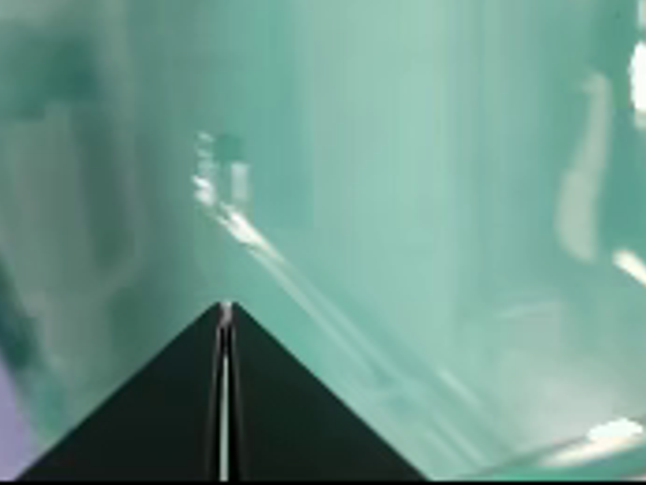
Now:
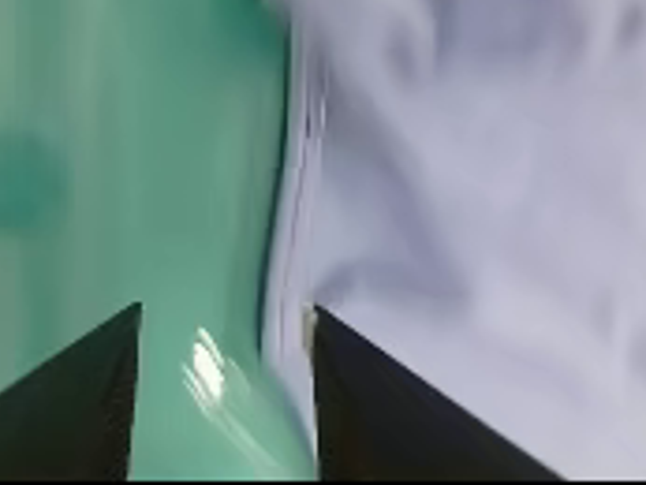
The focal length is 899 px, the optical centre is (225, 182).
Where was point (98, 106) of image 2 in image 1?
out of view
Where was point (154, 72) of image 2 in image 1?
out of view
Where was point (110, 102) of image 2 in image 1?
out of view
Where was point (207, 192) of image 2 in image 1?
out of view
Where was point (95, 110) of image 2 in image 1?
out of view
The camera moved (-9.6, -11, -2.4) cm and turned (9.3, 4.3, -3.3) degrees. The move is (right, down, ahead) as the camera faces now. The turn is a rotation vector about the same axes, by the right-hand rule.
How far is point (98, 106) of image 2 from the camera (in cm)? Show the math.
Same point in image 1: out of view, so can't triangulate
Depth by eye ~ 29.2 cm
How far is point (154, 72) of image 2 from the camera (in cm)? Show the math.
Same point in image 1: out of view, so can't triangulate
Depth by eye ~ 29.7 cm
